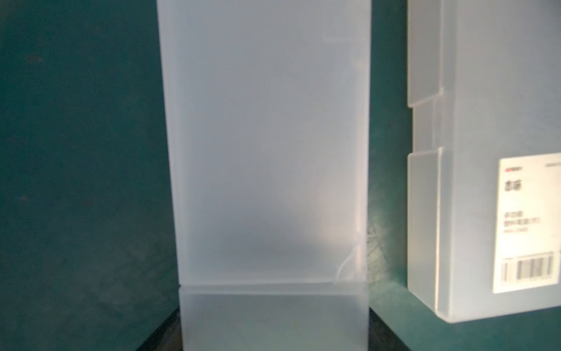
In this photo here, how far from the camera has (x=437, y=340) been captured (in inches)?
4.38

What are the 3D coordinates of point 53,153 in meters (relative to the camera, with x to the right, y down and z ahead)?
(-0.098, -0.009, 0.084)

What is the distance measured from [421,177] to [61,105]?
0.160 m

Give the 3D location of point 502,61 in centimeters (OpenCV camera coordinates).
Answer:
(8.7, -4.2, 8.2)

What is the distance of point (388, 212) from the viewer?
102mm

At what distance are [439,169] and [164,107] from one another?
120 mm

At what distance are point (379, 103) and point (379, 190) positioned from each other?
0.040 metres

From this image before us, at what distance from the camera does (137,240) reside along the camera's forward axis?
0.295ft

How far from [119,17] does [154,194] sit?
7.0 cm

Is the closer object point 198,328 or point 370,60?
point 198,328

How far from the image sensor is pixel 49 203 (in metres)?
0.085

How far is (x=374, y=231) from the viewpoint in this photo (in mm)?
102

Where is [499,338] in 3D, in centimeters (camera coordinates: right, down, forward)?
(13.1, 9.1, 11.6)

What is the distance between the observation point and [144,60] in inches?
3.38

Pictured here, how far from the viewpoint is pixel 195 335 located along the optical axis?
0.073 meters

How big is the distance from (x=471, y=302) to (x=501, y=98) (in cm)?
8.2

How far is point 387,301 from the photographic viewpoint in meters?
0.106

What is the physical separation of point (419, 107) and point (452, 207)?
0.143 feet

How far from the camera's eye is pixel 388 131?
10.0cm
